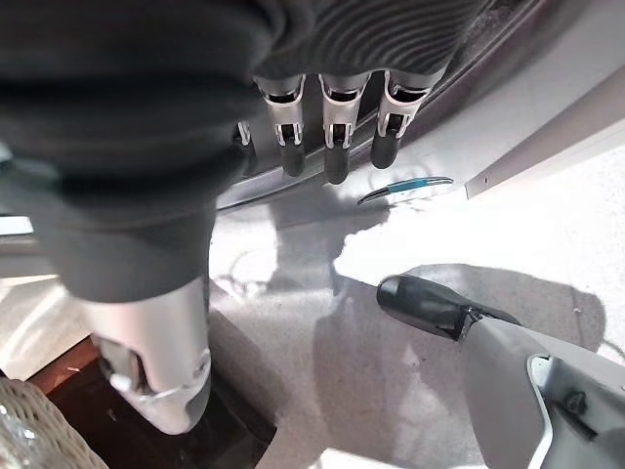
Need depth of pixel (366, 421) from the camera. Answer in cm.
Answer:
54.5 cm
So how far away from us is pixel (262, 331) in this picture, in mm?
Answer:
588 mm
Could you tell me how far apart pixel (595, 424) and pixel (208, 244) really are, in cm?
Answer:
23.4 cm
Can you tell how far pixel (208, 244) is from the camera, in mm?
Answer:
71 mm
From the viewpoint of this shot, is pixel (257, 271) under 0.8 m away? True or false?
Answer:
true
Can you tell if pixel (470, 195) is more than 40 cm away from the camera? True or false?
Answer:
true
